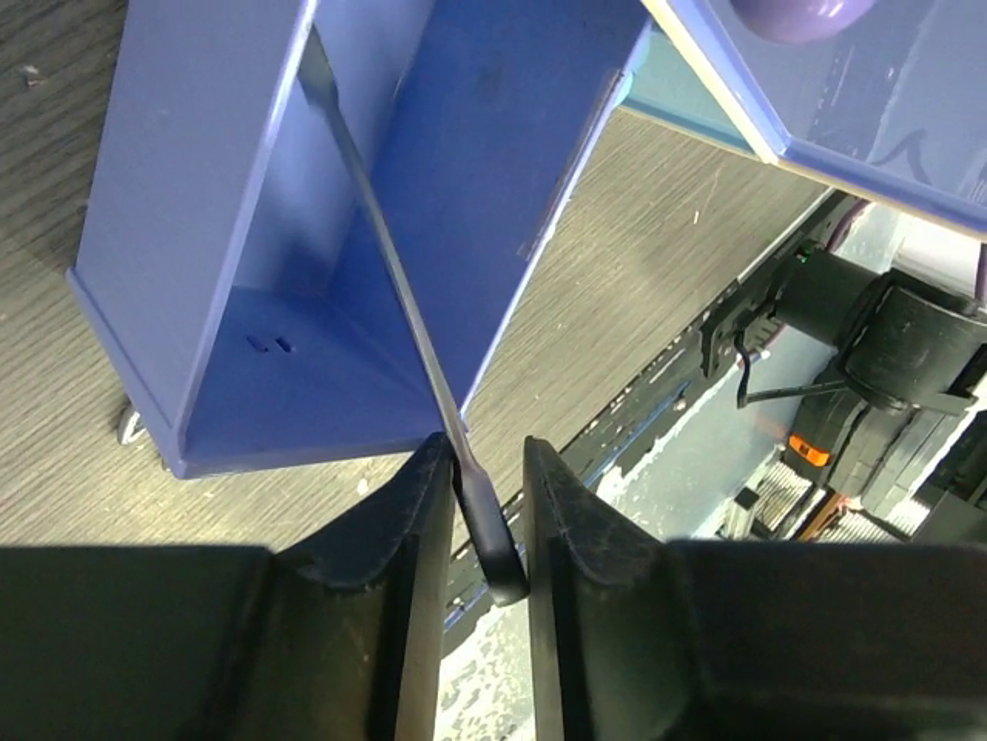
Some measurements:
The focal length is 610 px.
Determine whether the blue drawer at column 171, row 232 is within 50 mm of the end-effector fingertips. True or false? False.
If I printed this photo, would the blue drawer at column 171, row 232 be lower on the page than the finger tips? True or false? False.
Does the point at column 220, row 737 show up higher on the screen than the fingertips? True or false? False.
